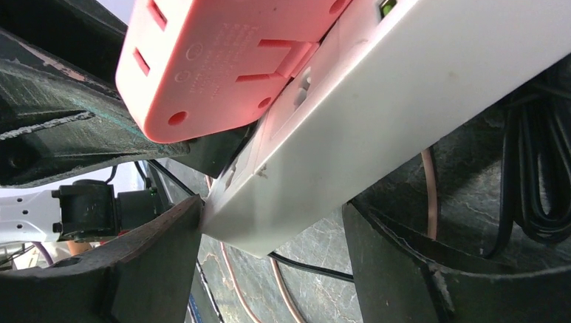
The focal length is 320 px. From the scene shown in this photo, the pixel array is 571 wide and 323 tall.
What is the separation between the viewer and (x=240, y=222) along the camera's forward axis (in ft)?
0.386

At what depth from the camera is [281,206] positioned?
0.108 metres

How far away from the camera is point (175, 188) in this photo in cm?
45.8

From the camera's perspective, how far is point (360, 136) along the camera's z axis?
0.084 meters

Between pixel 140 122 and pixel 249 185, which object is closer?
pixel 140 122

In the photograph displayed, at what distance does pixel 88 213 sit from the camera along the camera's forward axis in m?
0.436

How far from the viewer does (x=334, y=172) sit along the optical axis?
0.094m

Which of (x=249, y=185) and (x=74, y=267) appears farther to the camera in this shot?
(x=249, y=185)

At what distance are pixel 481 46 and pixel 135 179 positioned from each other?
2.289 feet

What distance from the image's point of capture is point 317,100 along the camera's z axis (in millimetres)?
79

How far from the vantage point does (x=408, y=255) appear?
0.262 ft

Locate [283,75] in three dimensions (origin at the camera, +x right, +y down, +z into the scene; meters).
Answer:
(-0.001, -0.025, 0.094)

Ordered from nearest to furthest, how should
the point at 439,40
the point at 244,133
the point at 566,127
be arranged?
the point at 439,40, the point at 566,127, the point at 244,133

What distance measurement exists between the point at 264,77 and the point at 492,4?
0.175 ft

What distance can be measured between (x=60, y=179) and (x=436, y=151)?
0.150 metres

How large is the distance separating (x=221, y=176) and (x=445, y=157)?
0.086 metres

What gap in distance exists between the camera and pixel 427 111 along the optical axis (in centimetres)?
7.6

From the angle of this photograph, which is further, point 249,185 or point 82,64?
point 82,64

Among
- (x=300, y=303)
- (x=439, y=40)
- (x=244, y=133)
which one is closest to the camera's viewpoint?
(x=439, y=40)

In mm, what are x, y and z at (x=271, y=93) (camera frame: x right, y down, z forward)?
(-4, -21, 99)

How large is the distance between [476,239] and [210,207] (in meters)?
0.096

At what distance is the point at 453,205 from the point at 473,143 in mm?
23

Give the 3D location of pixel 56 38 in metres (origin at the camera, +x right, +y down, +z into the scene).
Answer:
(-0.095, -0.051, 0.128)
